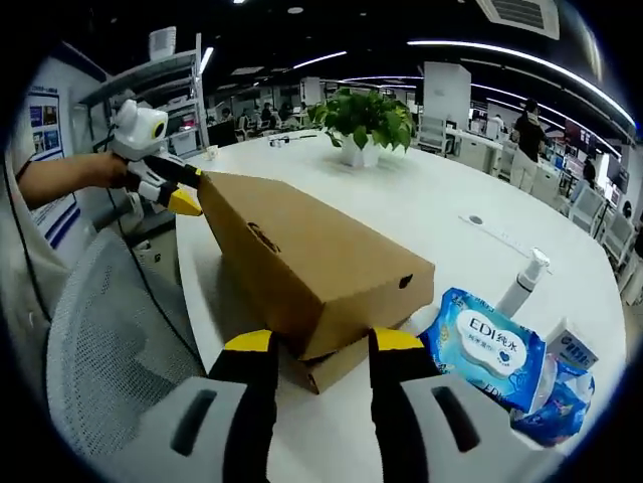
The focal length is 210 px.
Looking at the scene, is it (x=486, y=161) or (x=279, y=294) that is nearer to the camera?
(x=279, y=294)

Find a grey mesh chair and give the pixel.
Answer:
(111, 333)

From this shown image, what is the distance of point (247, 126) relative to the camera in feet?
16.556

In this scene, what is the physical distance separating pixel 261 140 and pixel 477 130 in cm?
512.1

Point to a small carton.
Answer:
(572,353)

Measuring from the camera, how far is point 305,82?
524.1 centimetres

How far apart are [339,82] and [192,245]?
7.099 metres

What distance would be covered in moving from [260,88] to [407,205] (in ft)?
22.262

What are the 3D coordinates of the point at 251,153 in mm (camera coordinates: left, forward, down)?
(392, 1059, -466)

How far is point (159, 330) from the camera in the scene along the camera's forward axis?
194 mm

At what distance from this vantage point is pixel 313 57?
4.324 meters

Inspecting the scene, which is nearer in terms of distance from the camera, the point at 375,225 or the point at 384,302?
the point at 384,302

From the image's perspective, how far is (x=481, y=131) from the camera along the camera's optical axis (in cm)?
353.6

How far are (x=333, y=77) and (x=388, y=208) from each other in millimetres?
6951

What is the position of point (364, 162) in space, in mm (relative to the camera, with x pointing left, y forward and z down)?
(-148, 713, -269)

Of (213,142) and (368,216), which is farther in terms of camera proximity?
(213,142)

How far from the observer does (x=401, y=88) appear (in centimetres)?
475.1

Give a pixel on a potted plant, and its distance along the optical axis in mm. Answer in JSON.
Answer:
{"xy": [367, 122], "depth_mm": 590}

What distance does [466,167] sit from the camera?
79.6 centimetres

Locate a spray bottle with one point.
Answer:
[522,287]

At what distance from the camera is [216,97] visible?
4.791m
